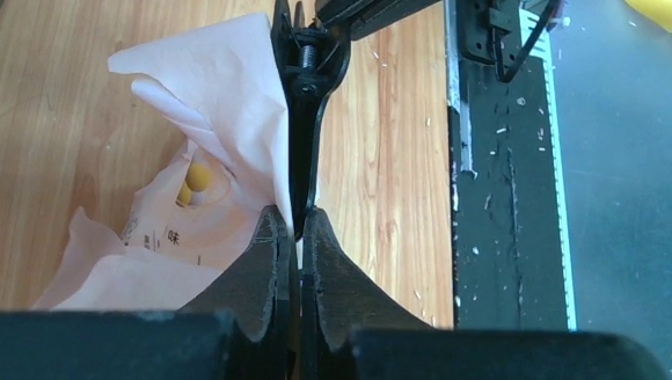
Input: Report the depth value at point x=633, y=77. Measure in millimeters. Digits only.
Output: 566
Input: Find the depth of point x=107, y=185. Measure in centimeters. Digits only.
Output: 28.1
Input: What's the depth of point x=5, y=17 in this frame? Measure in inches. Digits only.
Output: 10.5
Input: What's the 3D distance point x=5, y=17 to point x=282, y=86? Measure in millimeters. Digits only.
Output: 232
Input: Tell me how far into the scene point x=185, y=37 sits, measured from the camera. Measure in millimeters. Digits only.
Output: 135
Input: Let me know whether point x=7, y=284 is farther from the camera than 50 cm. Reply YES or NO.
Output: NO
